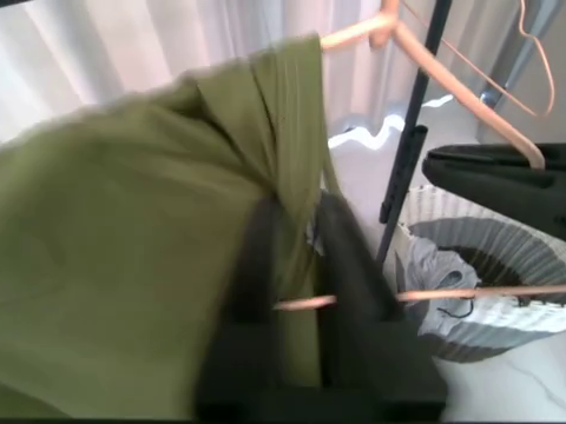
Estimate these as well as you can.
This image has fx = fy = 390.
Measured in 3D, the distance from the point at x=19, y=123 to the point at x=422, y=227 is one hundred twenty-four centimetres.
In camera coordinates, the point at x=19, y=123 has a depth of one hundred eleven centimetres.
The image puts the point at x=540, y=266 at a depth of one hundred eight centimetres.
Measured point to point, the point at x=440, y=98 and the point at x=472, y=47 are twenty-seven centimetres apart.
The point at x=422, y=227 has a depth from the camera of one hundred thirteen centimetres.
